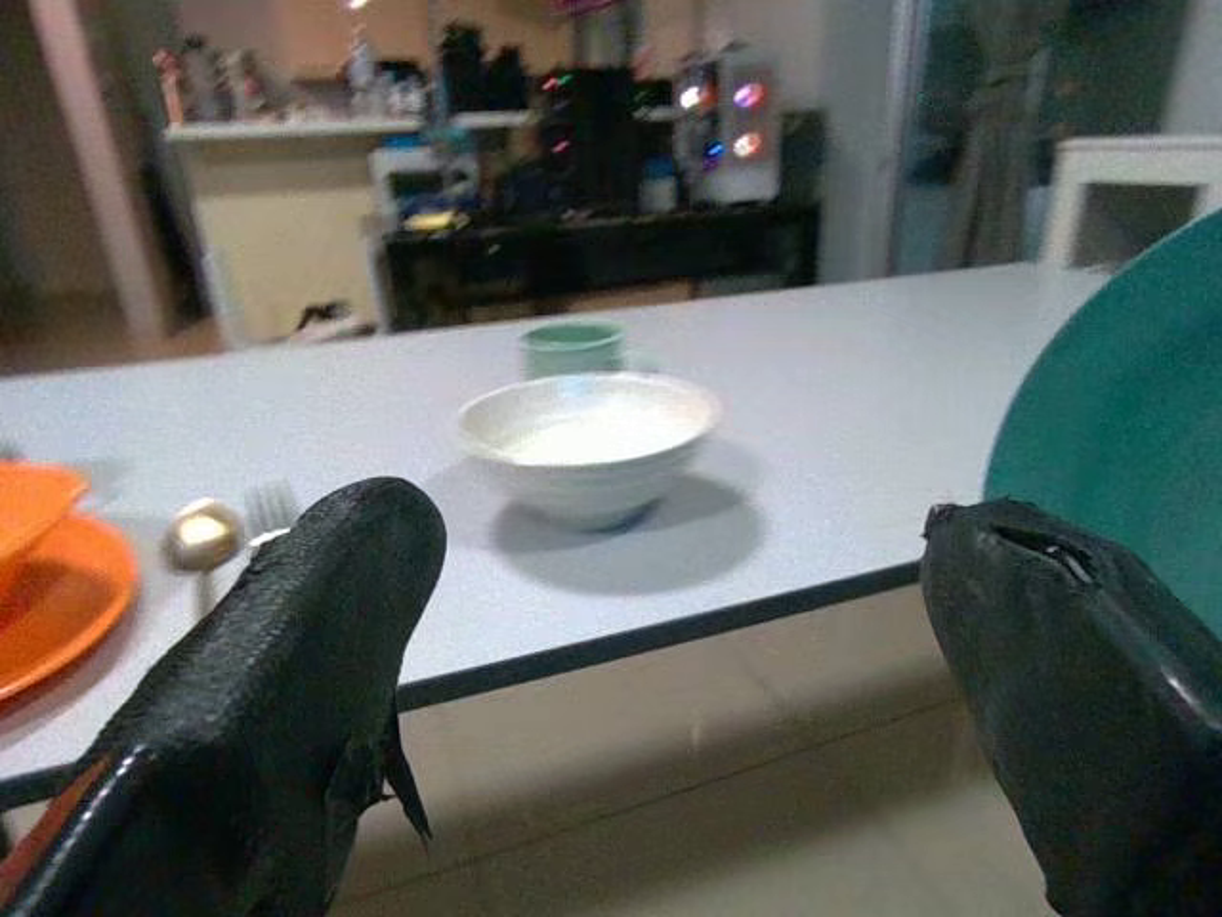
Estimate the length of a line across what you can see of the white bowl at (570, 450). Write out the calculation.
Actual size ≈ 12.5 cm
Opposite edges: (470, 450), (694, 450)
Size in pixels = 694 - 470 = 224 px
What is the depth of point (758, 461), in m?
0.547
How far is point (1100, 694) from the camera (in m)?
0.068
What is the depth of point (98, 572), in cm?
42.1
